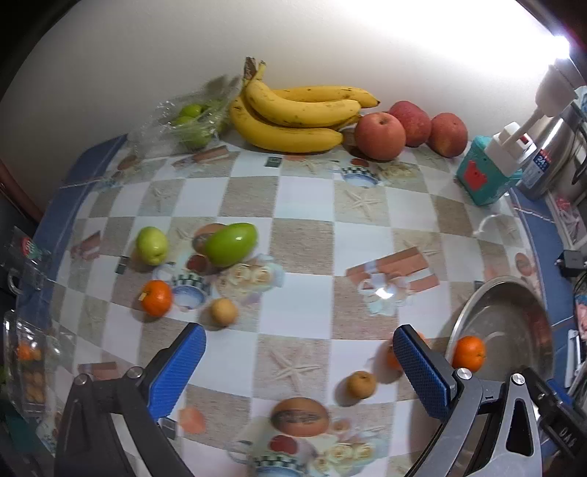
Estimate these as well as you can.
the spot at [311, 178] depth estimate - 10.4 in
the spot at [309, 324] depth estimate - 7.8 in
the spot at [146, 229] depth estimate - 8.1 in
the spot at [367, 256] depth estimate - 8.8 in
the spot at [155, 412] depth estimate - 2.1 in
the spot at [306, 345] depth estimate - 7.5 in
